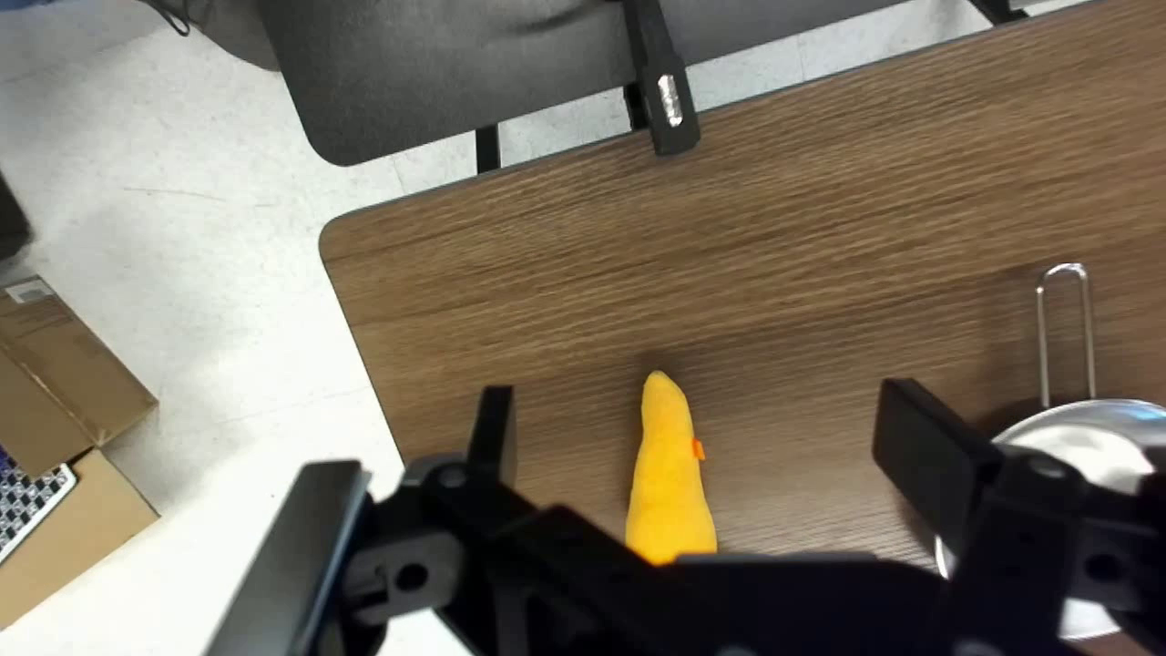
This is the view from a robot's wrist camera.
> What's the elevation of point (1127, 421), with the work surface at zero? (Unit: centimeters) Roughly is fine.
2 centimetres
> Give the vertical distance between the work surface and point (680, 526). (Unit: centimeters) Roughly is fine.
7 centimetres
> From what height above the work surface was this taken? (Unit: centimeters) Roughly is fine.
32 centimetres
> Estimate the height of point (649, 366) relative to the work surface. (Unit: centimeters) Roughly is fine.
0 centimetres
